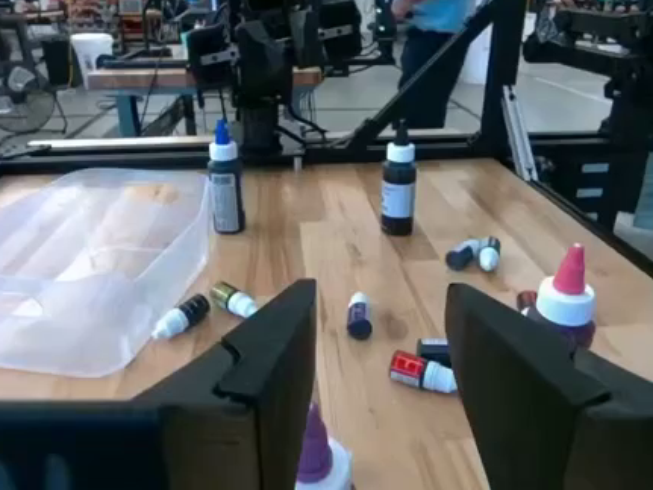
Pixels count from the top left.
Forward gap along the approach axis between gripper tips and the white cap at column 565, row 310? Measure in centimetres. 13.2 centimetres
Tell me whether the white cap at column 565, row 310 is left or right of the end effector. right
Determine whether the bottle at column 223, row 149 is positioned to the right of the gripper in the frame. no
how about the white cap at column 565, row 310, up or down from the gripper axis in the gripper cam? down
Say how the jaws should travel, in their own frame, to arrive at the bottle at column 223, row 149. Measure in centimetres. 13.6 centimetres to the left, then 4.6 centimetres down, then 39.8 centimetres forward
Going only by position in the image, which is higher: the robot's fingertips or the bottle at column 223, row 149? the bottle at column 223, row 149
